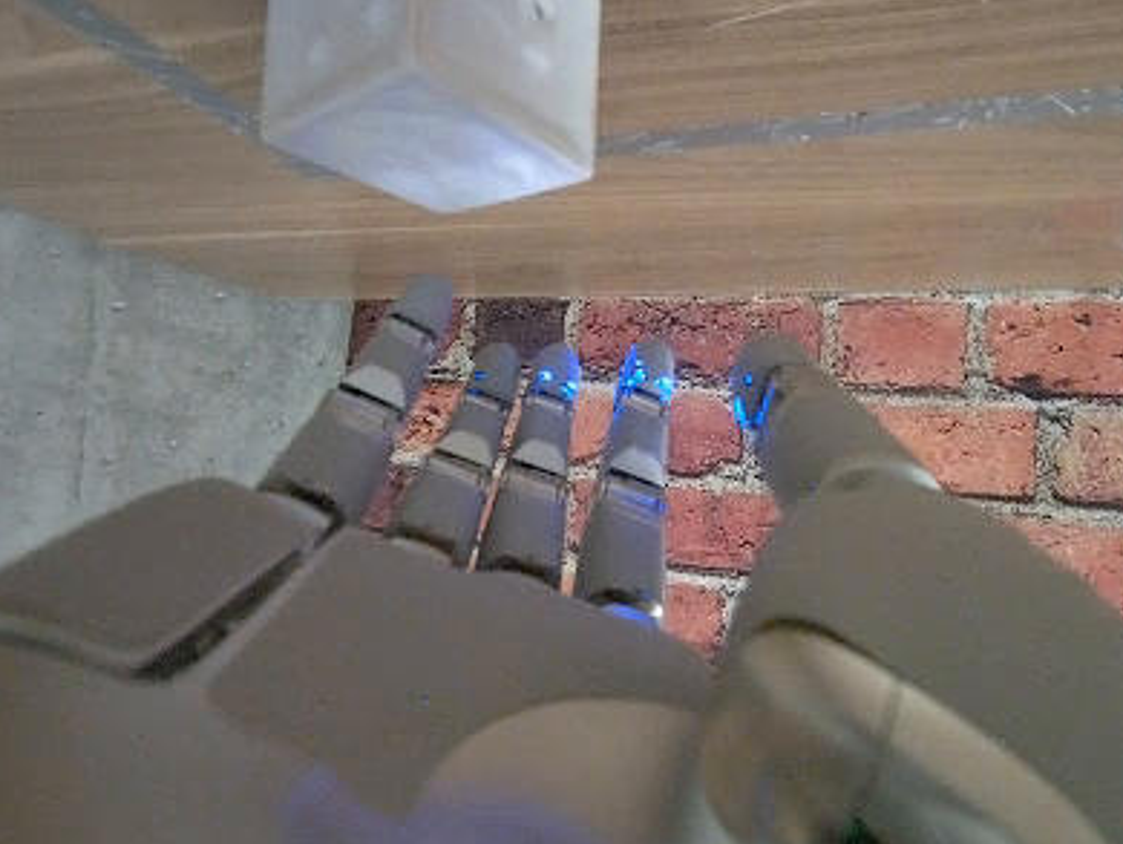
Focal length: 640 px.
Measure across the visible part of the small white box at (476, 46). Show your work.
Actual span ≈ 7.0 cm
Opposite edges: (266, 37), (597, 52)
Apparent span = √((597 − 266)² + (52 − 37)²) = 331 px
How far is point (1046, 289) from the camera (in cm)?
43.0
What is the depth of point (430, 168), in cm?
14.4
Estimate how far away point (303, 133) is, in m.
0.131
